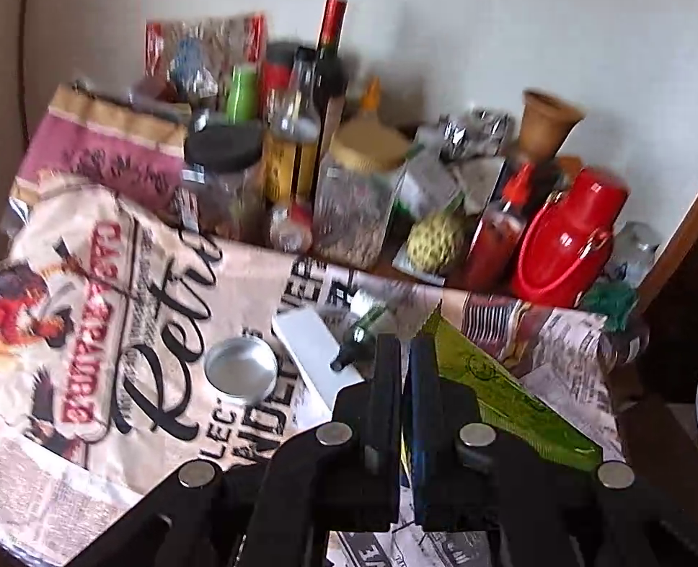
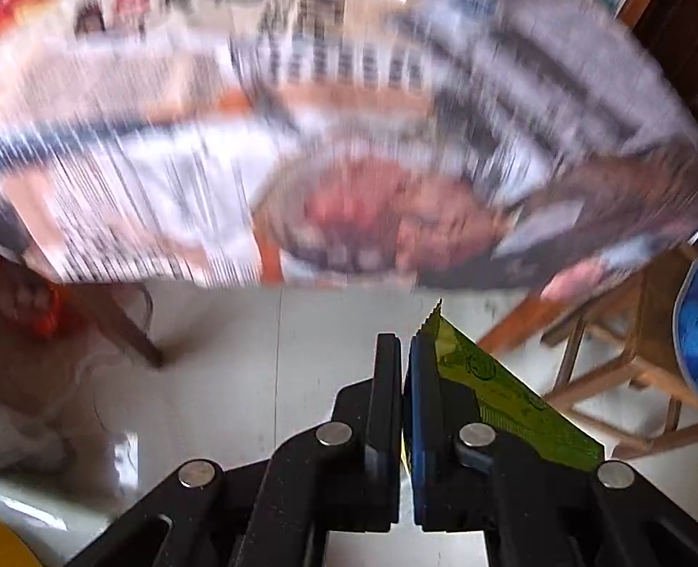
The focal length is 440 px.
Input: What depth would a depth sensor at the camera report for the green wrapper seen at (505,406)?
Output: around 12.3 centimeters
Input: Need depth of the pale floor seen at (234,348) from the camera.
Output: around 90.8 centimeters
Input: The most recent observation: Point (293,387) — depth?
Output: around 89.1 centimeters
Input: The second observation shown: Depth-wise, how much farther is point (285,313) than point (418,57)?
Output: around 65.3 centimeters
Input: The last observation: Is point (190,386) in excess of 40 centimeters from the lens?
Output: yes
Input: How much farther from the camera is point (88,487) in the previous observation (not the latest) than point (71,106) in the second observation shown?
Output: 6.1 centimeters
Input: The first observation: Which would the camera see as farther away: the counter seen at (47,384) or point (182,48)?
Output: point (182,48)
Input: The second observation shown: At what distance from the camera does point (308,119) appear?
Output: around 26.1 centimeters
